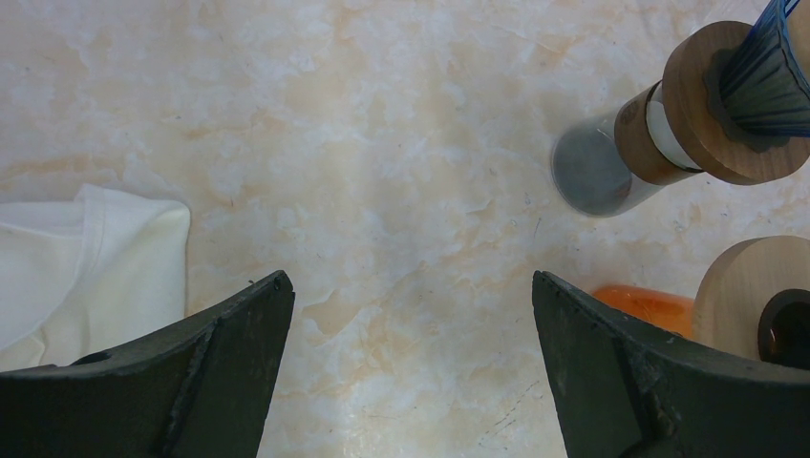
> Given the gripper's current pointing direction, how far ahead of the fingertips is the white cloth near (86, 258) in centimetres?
About 4.9 centimetres, forward only.
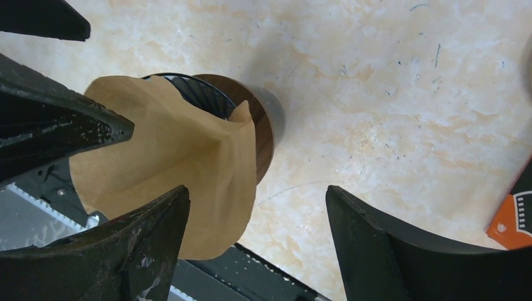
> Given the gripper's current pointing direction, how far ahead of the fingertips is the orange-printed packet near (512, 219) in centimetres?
About 5.2 centimetres, forward only.
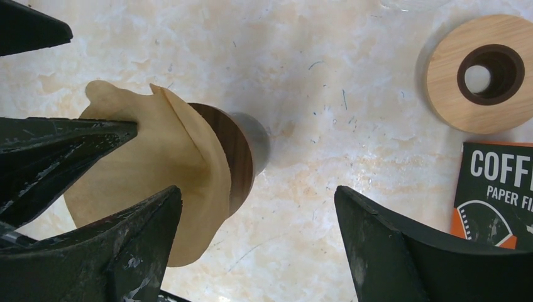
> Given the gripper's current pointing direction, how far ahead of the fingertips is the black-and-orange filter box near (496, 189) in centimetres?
About 5.6 centimetres, forward only.
